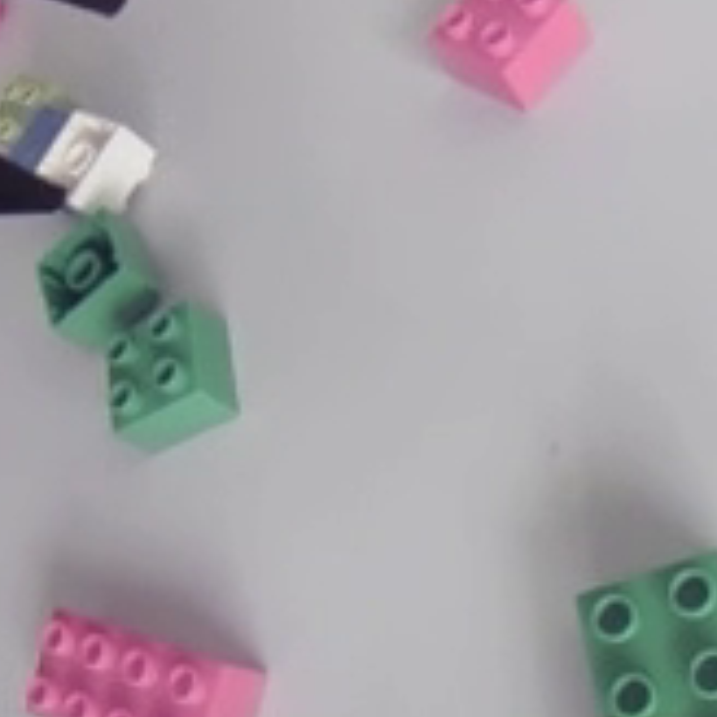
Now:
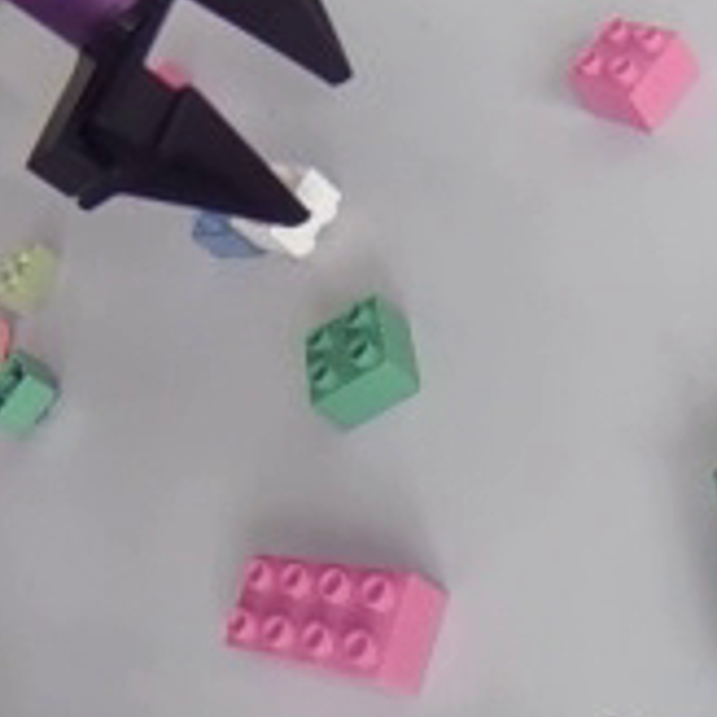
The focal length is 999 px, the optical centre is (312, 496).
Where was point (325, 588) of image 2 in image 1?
[129, 668]
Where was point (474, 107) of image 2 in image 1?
[311, 57]
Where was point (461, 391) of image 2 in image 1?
[283, 425]
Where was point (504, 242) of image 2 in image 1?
[339, 238]
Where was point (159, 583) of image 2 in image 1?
out of view
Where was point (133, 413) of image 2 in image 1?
out of view
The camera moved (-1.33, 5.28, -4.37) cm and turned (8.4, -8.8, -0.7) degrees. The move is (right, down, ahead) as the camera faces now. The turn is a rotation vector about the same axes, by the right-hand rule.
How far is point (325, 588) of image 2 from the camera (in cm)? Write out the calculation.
Same point in image 1: (129, 668)
Lens distortion: small
Without the rotation = (129, 668) rotated by (-8.4, 8.8, 0.7) degrees = (278, 818)
Parallax in y = 818 - 588 = 230 px
Pixels from centre = 818 - 496 = 322 px
Depth = (focal length * move down - pixels from centre * move ahead) / parallax = (999 * 5.28 - 322 * (-4.37)) / 230 = (5274.72 - (-1407.14)) / 230 = 6681.86 / 230 = 29.1 cm
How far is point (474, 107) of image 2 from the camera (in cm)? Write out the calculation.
Same point in image 1: (311, 57)
Lens distortion: too large to triangulate
Depth by eye ~ 36.2 cm
